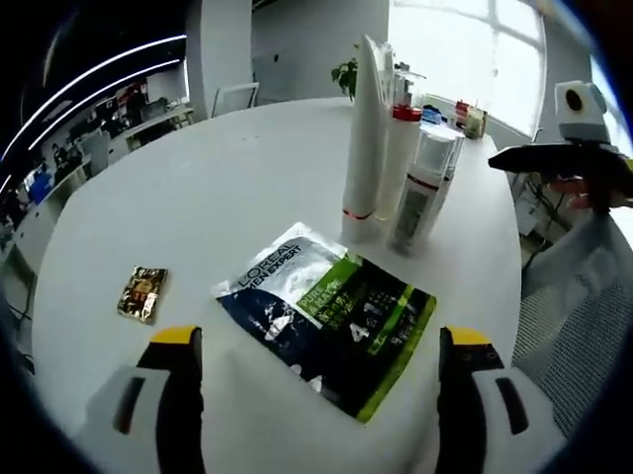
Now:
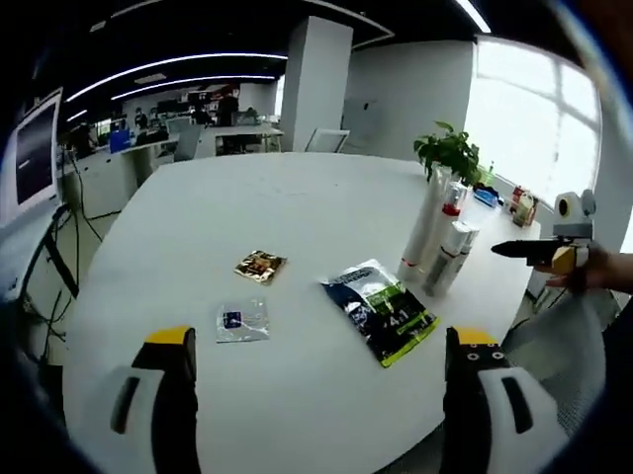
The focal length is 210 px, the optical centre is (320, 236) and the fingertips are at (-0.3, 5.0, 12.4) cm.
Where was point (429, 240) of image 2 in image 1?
[382, 169]
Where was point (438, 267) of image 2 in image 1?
[410, 209]
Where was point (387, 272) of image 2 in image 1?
[324, 239]
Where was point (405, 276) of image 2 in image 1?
[355, 238]
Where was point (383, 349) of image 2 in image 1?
[352, 394]
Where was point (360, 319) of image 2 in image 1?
[294, 350]
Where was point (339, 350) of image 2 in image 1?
[267, 417]
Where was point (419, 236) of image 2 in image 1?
[364, 164]
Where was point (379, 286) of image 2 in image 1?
[317, 271]
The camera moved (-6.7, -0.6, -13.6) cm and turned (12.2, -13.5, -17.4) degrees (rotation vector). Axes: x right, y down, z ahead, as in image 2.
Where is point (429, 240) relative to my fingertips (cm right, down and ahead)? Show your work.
Match in image 1: (382, 169)
Lens distortion: too large to triangulate
Depth by eye ≈ 28.7 cm
Right of the camera ≈ 16.6 cm
Down from the camera ≈ 0.6 cm
Offset = (right, down, depth) - fingertips = (16.6, 0.6, 28.7) - (-0.3, 5.0, 12.4) = (16.9, -4.4, 16.3) cm
Between the fingers? no
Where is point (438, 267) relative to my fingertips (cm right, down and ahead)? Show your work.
Match in image 1: (410, 209)
Lens distortion: too large to triangulate
Depth by eye ≈ 27.6 cm
Right of the camera ≈ 17.7 cm
Down from the camera ≈ 4.6 cm
Offset = (right, down, depth) - fingertips = (17.7, 4.6, 27.6) - (-0.3, 5.0, 12.4) = (18.0, -0.4, 15.2) cm
Between the fingers? no
